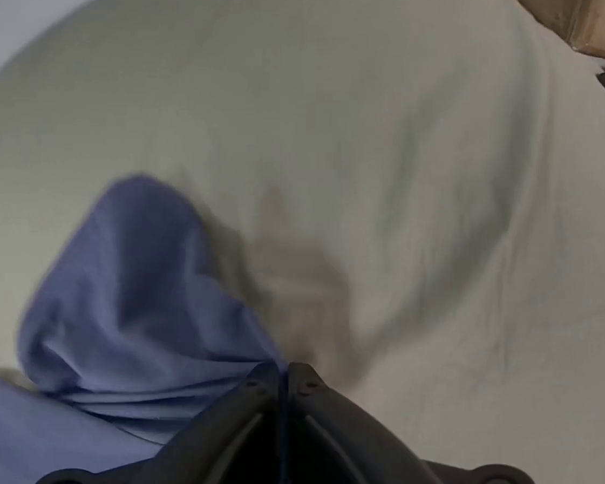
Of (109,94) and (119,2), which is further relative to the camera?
(119,2)

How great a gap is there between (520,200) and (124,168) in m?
0.254

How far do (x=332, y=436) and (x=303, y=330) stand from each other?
0.071 m

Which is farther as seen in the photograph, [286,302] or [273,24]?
[273,24]

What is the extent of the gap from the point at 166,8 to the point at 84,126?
217mm

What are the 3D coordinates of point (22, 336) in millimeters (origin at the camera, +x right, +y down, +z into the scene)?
(-193, 68, 147)

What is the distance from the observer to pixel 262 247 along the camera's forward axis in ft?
0.504

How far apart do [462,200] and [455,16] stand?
0.675 ft

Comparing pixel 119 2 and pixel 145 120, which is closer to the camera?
pixel 145 120

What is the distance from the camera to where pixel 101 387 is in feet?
0.433

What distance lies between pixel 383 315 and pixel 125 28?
1.505 ft

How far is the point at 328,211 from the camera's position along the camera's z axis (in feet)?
0.511

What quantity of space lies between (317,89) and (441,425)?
20.4 cm

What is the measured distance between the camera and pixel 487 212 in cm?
14.3

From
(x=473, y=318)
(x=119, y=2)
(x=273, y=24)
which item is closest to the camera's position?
(x=473, y=318)

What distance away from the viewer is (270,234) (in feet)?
0.511

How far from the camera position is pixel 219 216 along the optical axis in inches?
6.46

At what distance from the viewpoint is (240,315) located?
0.458 feet

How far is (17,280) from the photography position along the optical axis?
0.175 metres

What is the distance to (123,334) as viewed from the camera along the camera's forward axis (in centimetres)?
14.0

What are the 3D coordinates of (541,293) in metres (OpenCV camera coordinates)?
(0.121, 0.026, 0.124)

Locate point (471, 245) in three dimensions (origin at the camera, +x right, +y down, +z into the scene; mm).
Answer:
(84, 2, 138)

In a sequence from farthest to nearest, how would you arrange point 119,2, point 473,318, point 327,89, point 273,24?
point 119,2
point 273,24
point 327,89
point 473,318
